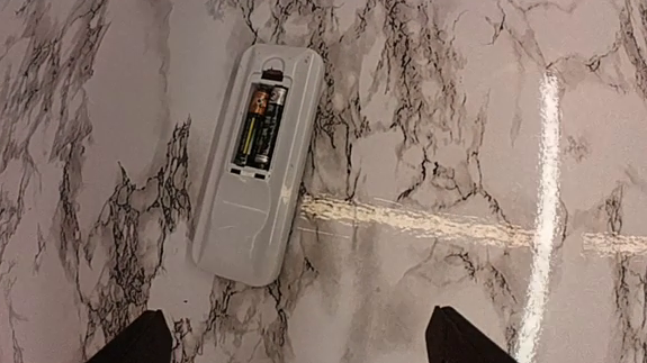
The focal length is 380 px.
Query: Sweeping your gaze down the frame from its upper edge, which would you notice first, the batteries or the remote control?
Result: The batteries
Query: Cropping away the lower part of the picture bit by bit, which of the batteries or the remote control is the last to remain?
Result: The batteries
